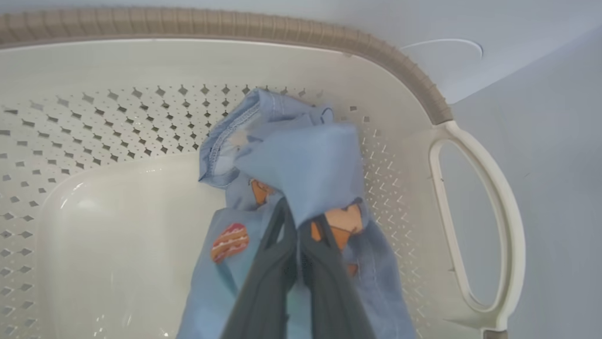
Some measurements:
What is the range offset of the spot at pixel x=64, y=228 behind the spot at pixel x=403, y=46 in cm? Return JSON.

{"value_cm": 4.6}

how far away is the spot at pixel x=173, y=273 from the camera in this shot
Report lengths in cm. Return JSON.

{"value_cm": 24.4}

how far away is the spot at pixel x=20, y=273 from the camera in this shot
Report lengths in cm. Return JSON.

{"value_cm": 20.5}

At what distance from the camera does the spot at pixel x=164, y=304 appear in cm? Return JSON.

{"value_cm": 23.7}

